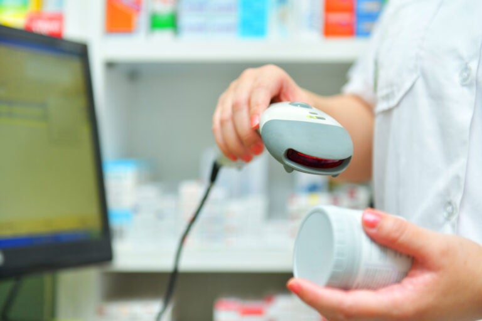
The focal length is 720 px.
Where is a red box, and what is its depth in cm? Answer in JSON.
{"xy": [45, 23], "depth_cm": 98.4}
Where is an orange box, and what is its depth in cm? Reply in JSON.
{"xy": [339, 24], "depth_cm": 97.0}
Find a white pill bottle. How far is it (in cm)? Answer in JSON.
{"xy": [344, 252], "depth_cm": 49.4}
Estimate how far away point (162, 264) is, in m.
0.923
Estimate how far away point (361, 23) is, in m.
0.969
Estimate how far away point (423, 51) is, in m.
0.634
